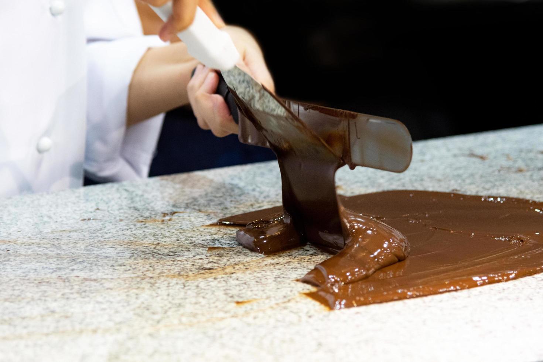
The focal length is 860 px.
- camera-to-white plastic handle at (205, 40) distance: 100.9 centimetres
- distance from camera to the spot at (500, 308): 95.2 centimetres
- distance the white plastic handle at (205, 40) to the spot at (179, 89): 47.2 centimetres
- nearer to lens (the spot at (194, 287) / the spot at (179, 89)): the spot at (194, 287)
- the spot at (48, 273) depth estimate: 103.8 centimetres
